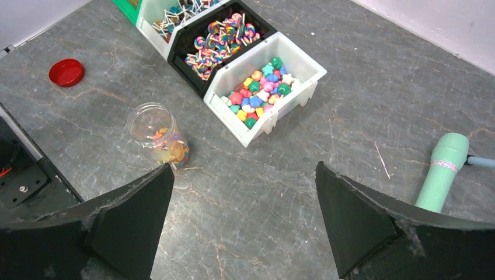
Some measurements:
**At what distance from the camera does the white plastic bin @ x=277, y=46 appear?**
0.467 m.

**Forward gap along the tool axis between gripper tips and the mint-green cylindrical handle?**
0.154 m.

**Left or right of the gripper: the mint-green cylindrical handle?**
Right.

